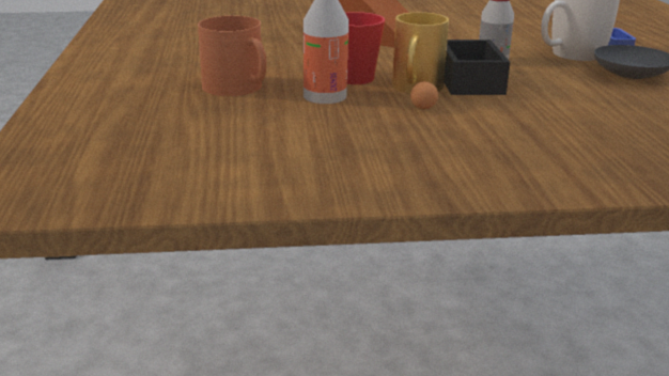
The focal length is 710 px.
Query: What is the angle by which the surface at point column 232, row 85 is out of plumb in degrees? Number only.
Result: 0
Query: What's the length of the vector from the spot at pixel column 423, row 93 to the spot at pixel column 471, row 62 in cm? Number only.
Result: 10.0
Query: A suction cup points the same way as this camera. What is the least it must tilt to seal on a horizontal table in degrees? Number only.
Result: 62
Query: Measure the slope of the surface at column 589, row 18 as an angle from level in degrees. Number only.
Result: 88
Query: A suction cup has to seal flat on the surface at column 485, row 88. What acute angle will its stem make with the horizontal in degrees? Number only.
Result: 0
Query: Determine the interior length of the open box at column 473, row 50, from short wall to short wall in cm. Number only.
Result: 9.5
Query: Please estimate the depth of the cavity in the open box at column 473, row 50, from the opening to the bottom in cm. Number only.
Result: 4.0
